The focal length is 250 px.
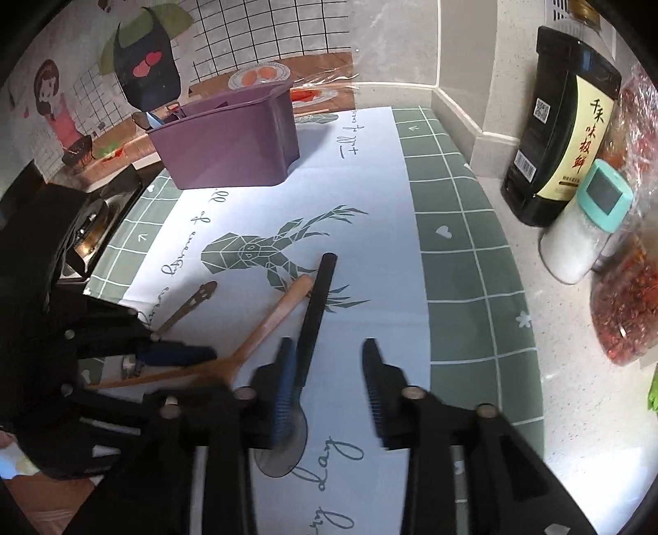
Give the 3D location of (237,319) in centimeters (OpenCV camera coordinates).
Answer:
(-7.1, 3.1, 18.8)

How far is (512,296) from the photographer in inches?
6.06

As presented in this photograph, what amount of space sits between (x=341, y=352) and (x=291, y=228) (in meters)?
0.127

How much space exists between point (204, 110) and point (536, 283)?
0.439m

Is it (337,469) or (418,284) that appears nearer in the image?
(337,469)

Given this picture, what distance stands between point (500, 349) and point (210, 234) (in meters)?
0.283

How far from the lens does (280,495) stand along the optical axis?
11.5 cm

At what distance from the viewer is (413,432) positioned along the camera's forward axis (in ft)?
0.205

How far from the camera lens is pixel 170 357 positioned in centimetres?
13.7

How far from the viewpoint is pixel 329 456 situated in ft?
0.424

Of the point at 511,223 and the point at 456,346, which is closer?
the point at 456,346

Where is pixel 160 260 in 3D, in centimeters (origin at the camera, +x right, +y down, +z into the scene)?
(-18.7, -2.2, 23.8)

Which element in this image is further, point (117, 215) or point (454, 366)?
point (117, 215)

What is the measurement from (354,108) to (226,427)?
0.467 meters

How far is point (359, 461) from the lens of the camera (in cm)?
12.5

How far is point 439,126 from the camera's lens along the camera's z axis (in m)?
0.288

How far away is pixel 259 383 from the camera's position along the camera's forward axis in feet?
0.280

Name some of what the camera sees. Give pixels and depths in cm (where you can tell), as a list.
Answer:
- purple utensil bin [230,140]: 22.7 cm
- dark sauce bottle [559,128]
- sink [95,231]
- salt shaker [584,231]
